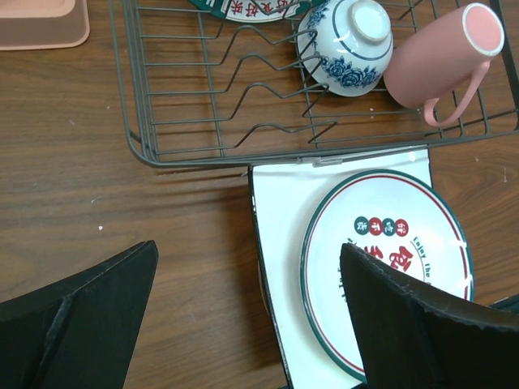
- To reach the mug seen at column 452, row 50 from the image centre, should the gripper move towards or away from the image's right edge?
- towards
- If this photo were rotated 180 degrees, would the mug end up right of centre?
- no
- The small bowl seen at column 352, row 40 would fall on which page of a book spread, right or left, if the image is printed as-is?
- right
